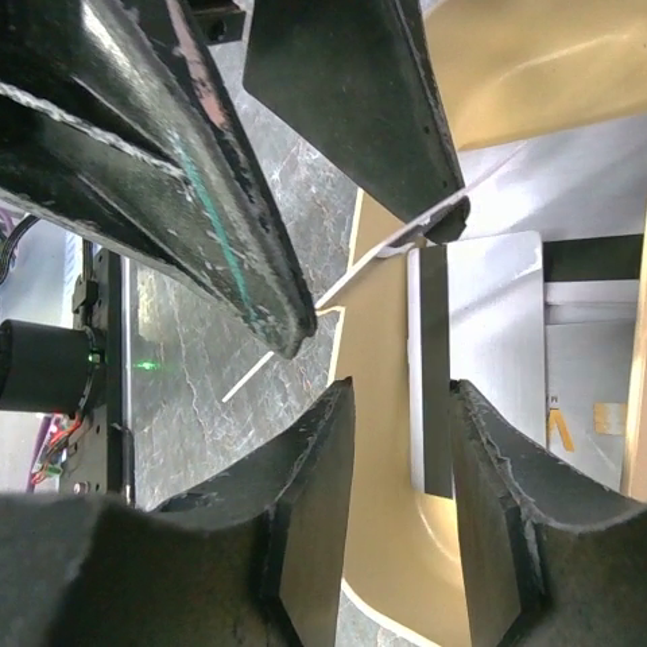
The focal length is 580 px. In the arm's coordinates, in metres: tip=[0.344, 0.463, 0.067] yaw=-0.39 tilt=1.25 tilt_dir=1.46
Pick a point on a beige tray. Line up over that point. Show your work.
Beige tray: pixel (550, 66)
Spot straight below the gripper: (513, 410)
Error right in the picture: about 0.027 m
Error up in the picture: about 0.114 m
Picture right, in the arm's axes = (cos(yaw), sin(yaw)) = (cos(-0.39), sin(-0.39)) = (0.925, -0.380)
Picture up, in the arm's axes = (-sin(yaw), cos(yaw)) = (0.380, 0.925)
Move = error right * picture right + error up * picture up = 0.027 * (0.925, -0.380) + 0.114 * (0.380, 0.925) = (0.068, 0.095) m
Goal = tip + move = (0.344, 0.463) + (0.068, 0.095) = (0.412, 0.558) m
Length of the move = sqrt(0.068^2 + 0.095^2) = 0.117 m
Already lined up (within 0.02 m)? 0.117 >= 0.02, so no
